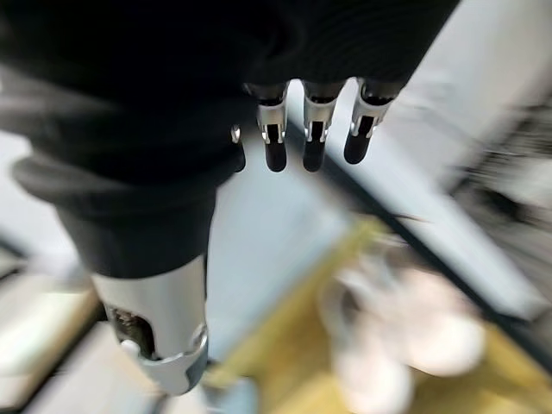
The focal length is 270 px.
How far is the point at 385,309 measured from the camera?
1.193 ft

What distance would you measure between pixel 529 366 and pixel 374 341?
0.732 feet

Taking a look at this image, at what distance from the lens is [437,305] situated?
1.028 feet

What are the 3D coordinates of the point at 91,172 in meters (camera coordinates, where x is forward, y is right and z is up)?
(0.048, -0.032, 0.009)

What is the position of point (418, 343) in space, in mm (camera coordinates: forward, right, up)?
(300, 171, -136)

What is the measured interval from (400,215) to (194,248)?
0.229 meters

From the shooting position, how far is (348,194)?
0.244m

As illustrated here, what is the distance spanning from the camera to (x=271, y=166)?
0.170 m

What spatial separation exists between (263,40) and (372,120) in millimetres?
98

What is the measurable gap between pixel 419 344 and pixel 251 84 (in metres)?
0.336

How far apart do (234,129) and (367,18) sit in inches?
1.37

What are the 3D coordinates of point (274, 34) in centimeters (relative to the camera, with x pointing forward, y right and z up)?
(5.0, 0.2, 3.5)

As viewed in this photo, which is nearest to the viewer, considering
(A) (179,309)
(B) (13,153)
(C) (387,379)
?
(A) (179,309)

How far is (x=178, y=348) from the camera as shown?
0.082 m

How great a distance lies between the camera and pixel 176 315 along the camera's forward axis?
0.247 ft

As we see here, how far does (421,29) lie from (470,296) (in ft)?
0.977

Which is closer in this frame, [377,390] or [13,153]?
[377,390]

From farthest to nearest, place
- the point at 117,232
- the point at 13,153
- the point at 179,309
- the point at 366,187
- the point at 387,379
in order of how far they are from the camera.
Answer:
the point at 13,153
the point at 387,379
the point at 366,187
the point at 179,309
the point at 117,232

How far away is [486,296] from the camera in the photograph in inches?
10.45

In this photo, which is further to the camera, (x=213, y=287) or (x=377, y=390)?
(x=213, y=287)

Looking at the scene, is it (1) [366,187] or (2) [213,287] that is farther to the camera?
(2) [213,287]

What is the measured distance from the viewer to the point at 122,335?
7.6cm

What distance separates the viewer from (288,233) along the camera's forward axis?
513 mm
